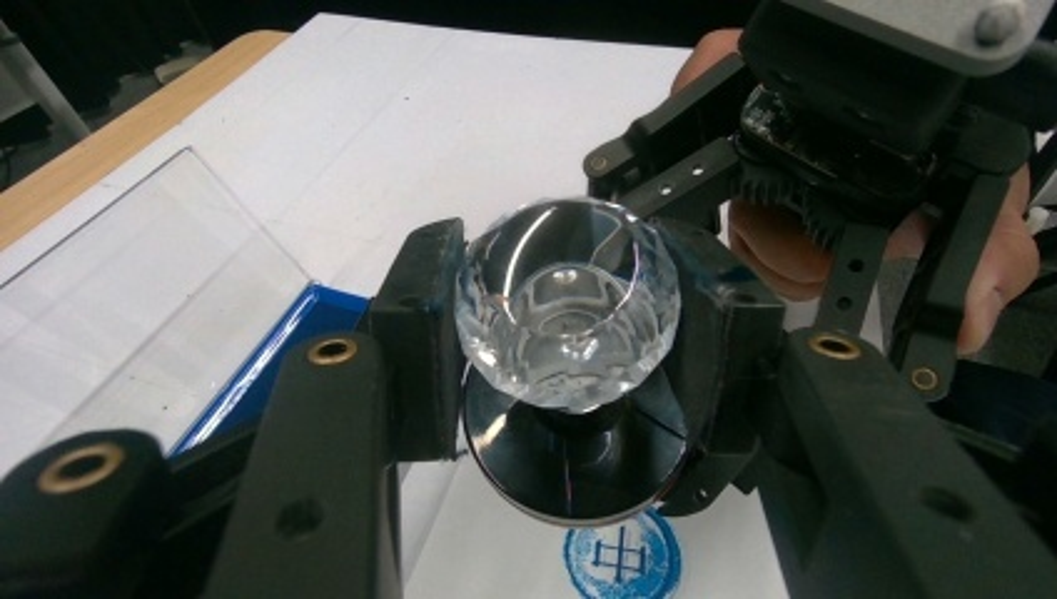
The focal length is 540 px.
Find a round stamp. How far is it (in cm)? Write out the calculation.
Location: (621, 555)
Edges: (564, 554), (679, 554)
Size in pixels = 679 - 564 = 115 px
True size ≈ 4.3 cm
Distance from the camera = focal length × true size / size in pixels = 540 × 4.3 / 115 = 20.2 cm
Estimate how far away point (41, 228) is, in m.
0.346
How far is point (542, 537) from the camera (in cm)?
20.7
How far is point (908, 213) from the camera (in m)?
0.141
